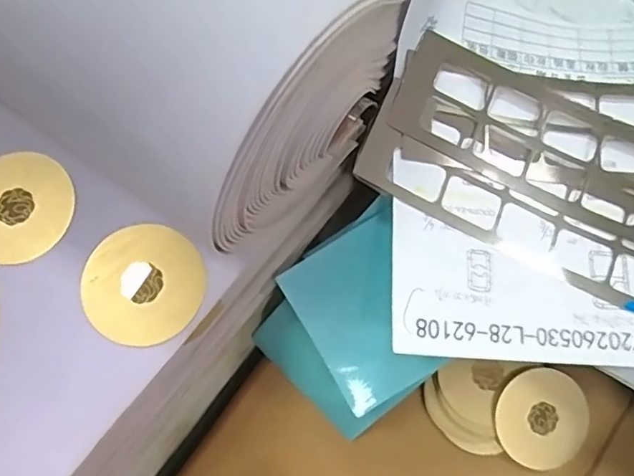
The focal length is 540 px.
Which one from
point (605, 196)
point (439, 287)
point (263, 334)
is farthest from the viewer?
point (263, 334)

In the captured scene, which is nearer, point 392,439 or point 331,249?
point 331,249

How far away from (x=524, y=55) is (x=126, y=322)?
275 mm

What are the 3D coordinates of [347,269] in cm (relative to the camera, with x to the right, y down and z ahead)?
(1.7, 1.7, 29.9)

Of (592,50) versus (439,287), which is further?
(592,50)

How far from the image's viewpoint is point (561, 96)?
1.068 ft

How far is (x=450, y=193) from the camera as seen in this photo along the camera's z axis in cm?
29.9

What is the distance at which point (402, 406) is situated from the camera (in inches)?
13.64

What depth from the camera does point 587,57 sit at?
1.109ft

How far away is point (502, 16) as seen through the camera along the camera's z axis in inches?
12.96

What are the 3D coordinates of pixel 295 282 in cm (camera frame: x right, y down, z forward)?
(-1.2, 2.4, 29.8)

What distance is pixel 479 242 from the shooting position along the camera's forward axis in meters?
0.295

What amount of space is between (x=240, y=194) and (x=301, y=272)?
99 millimetres

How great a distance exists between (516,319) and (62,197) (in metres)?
0.245

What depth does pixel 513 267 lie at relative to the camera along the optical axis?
296 mm

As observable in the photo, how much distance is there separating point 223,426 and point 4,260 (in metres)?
0.165

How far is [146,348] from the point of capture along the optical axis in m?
0.264

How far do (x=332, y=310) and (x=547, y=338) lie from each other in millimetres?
116

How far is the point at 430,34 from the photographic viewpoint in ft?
1.031

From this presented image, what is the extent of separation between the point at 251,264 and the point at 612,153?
221 millimetres

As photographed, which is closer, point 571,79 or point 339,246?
point 339,246

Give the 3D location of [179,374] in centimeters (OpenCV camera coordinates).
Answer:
(-7.3, 7.3, 28.9)

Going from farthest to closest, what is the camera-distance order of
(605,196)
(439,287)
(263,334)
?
(263,334)
(605,196)
(439,287)
